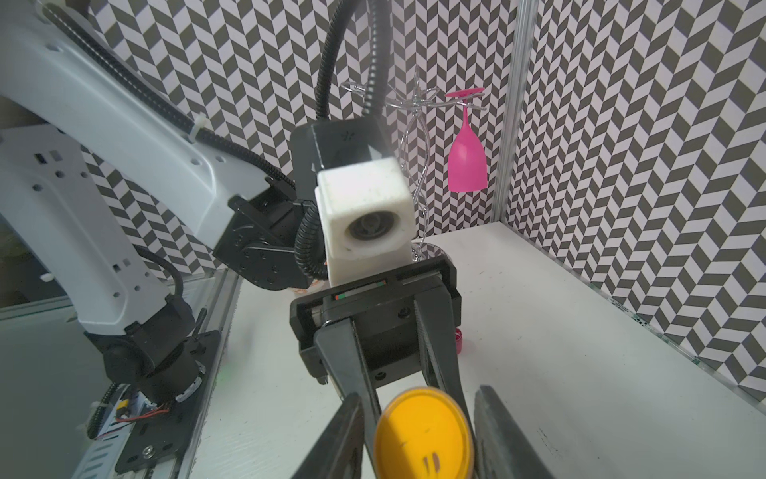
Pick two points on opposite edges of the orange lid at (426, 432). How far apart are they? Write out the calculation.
Real span ≈ 2.7 cm
Edge pixels: (376, 432), (470, 432)
Span in the image = 470 − 376 = 94 px
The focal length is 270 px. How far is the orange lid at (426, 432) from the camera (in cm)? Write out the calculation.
Depth = focal length × real span ÷ span in the image = 270 × 2.7 ÷ 94 = 7.8 cm
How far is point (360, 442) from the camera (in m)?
0.091
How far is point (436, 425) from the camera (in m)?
0.077
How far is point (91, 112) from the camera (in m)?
0.187
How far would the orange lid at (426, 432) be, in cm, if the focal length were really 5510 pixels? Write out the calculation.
Depth = focal length × real span ÷ span in the image = 5510 × 2.7 ÷ 94 = 158.3 cm
